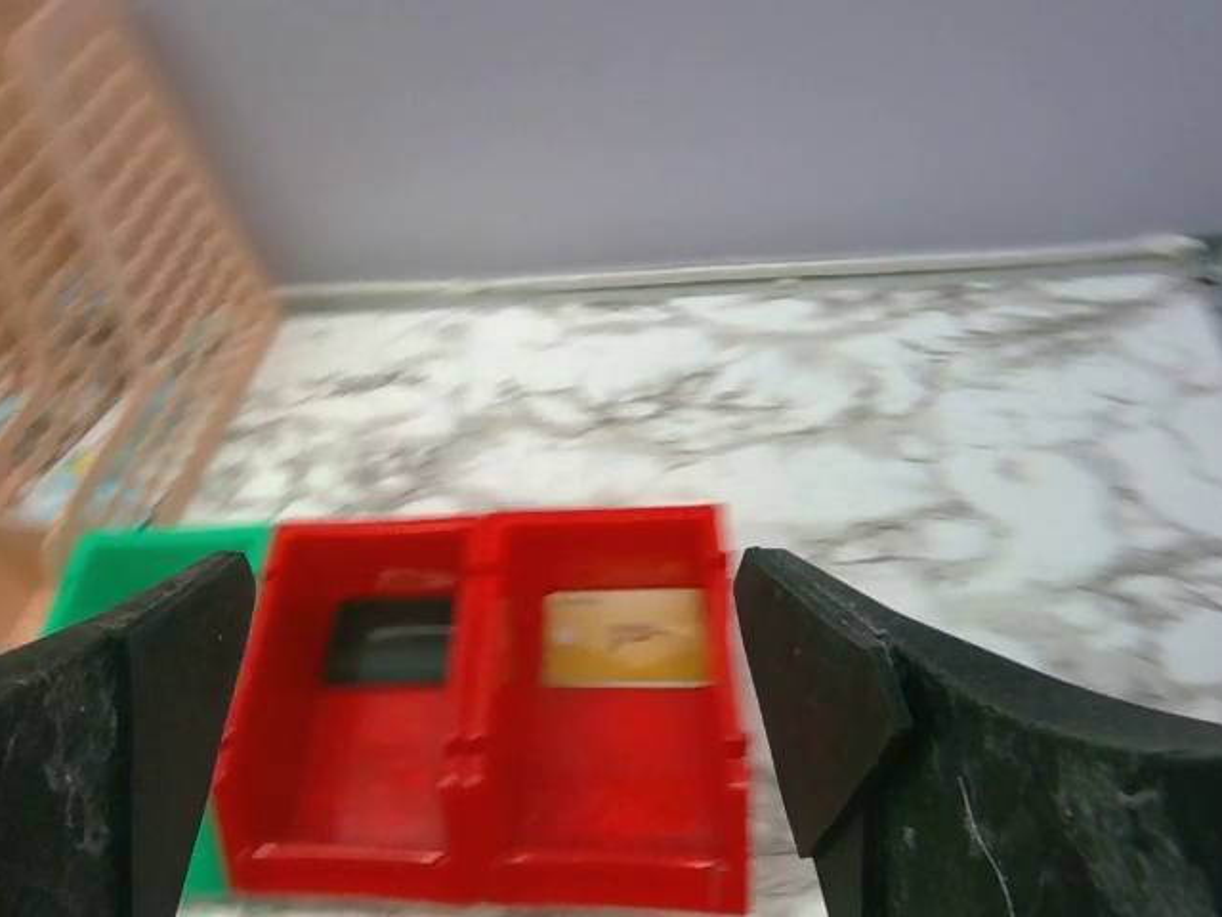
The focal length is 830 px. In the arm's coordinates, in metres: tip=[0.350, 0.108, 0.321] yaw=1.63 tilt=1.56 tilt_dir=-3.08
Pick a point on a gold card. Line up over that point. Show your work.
Gold card: pixel (625, 635)
Spot straight below the gripper: (624, 890)
Offset right in the picture ≈ 0.009 m
Offset up in the picture ≈ 0.135 m
Picture right, in the arm's axes = (cos(yaw), sin(yaw)) = (cos(1.63), sin(1.63)) = (-0.059, 0.998)
Picture up, in the arm's axes = (-sin(yaw), cos(yaw)) = (-0.998, -0.059)
Move = offset right × picture right + offset up × picture up = 0.009 × (-0.059, 0.998) + 0.135 × (-0.998, -0.059) = (-0.135, 0.001) m
New position = tip + move = (0.350, 0.108) + (-0.135, 0.001) = (0.215, 0.109) m
Length of the move = √((-0.135)² + 0.001²) = 0.135 m
Lined up before moving (within 0.02 m)? 0.135 ≥ 0.02, so no
